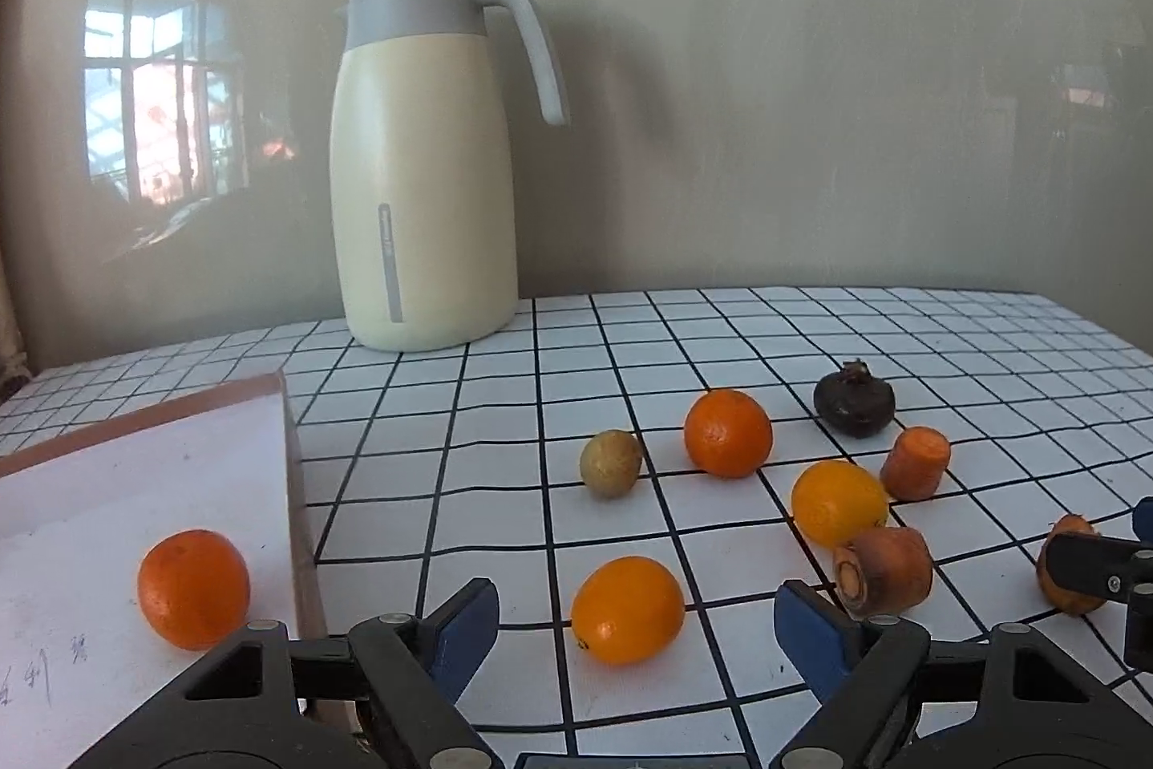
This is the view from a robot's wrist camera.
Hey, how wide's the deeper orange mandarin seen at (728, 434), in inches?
My estimate is 1.6 inches.
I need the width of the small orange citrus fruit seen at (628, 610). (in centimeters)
About 3.1 centimeters.
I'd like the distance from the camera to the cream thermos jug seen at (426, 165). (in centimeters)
Close to 33.9 centimeters.
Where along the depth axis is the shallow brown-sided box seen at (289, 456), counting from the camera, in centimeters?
Estimated at 20.2 centimeters.
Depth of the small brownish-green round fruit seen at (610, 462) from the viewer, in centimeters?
Maybe 24.2 centimeters.
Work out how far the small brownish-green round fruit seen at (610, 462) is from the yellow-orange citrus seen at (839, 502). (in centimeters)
Just about 9.1 centimeters.
